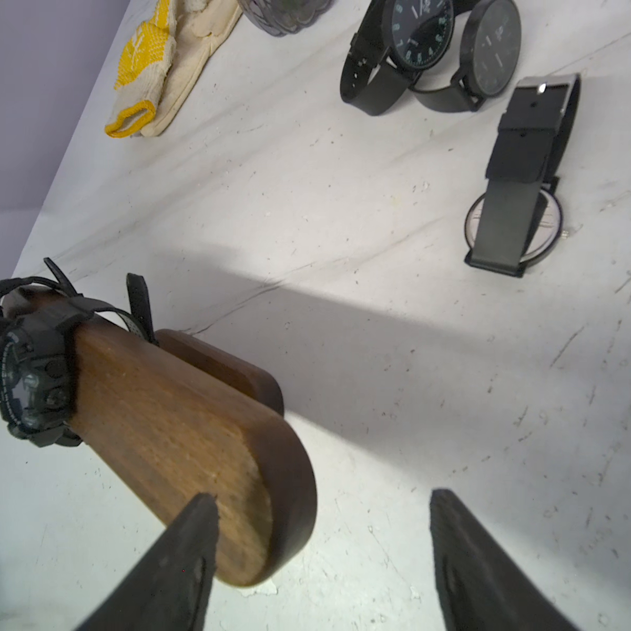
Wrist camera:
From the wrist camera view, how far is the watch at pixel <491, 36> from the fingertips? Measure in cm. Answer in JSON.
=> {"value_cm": 20.6}
